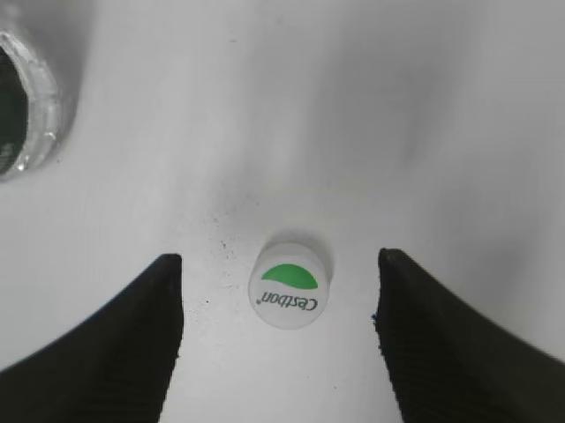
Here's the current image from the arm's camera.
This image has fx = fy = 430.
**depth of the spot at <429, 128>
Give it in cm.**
16.1 cm

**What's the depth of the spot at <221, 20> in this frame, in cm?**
16.0 cm

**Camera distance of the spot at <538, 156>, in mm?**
160 mm

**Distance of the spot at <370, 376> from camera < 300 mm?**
yes

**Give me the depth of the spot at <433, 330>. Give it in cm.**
8.2 cm

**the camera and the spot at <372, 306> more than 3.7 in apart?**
yes

